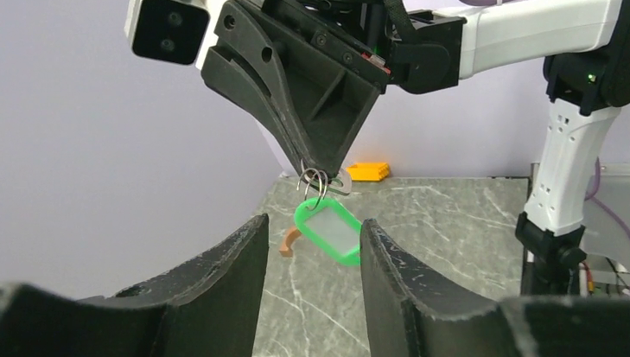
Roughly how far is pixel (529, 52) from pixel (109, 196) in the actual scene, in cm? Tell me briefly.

Somewhere around 75.2 cm.

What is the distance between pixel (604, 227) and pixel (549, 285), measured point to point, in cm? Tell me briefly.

Roughly 18.2 cm.

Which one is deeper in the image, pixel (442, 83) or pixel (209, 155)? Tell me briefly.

It would be pixel (209, 155).

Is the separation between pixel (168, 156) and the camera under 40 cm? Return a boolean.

False

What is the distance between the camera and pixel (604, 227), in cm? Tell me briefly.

Its depth is about 65.2 cm.

